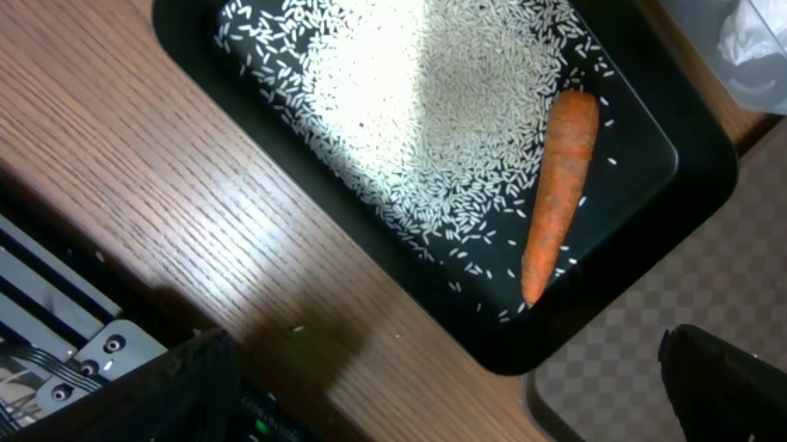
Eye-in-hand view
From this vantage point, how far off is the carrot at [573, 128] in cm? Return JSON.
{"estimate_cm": 24.8}
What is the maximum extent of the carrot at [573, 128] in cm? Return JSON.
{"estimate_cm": 12.3}
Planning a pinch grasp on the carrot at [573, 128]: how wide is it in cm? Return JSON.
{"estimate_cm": 2.4}
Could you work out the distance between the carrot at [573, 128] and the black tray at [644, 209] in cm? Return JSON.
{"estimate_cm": 8.6}
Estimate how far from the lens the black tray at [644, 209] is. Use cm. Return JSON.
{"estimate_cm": 29.1}
